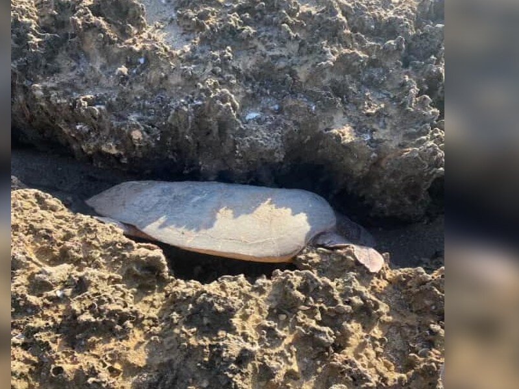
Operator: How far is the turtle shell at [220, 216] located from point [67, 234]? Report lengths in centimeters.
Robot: About 55.8 centimeters.
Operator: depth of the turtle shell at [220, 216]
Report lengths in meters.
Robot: I'd say 2.225 meters.
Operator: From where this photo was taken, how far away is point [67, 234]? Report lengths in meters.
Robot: 1.951 meters from the camera.
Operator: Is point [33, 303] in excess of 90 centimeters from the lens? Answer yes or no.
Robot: yes
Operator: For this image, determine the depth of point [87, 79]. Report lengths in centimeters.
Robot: Somewhere near 241.1 centimeters.
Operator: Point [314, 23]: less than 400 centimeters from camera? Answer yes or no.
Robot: yes
